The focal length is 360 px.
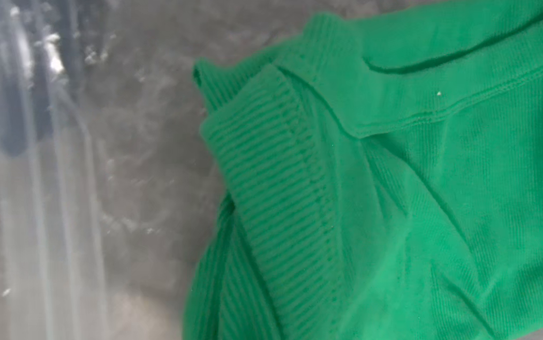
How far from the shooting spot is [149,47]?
151 millimetres

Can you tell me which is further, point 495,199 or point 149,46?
point 495,199

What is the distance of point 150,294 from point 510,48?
20.3 centimetres

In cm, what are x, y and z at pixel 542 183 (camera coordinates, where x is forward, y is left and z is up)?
(19.1, -14.4, -0.8)

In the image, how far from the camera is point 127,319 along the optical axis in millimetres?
162

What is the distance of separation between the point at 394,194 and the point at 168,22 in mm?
118

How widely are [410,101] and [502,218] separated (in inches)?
3.22

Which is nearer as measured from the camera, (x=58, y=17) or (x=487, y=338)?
(x=58, y=17)

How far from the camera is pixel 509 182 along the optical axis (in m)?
0.188

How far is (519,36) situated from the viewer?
7.13 inches

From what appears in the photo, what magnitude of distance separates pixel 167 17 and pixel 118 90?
3.4 cm

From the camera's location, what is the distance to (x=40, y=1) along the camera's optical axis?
0.140 meters

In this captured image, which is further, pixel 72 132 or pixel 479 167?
pixel 479 167

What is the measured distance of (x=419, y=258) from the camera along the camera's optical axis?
0.576ft

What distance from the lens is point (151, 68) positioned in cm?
15.2

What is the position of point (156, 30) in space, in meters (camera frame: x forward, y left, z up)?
(0.151, 0.046, 0.051)

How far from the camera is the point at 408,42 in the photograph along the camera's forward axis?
6.65 inches
